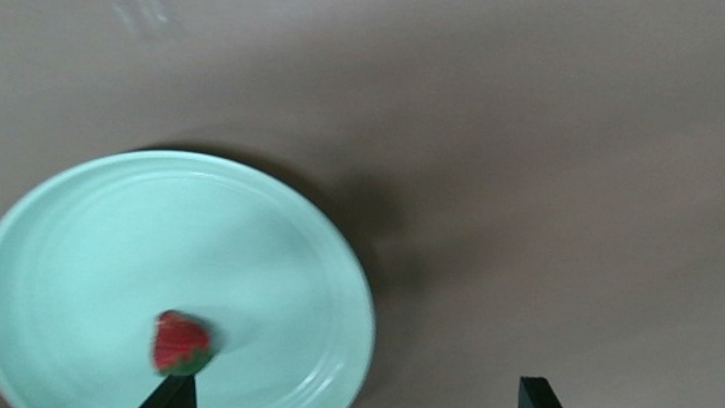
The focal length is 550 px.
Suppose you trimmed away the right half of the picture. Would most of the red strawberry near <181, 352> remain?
yes
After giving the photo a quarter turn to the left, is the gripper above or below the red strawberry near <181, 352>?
above
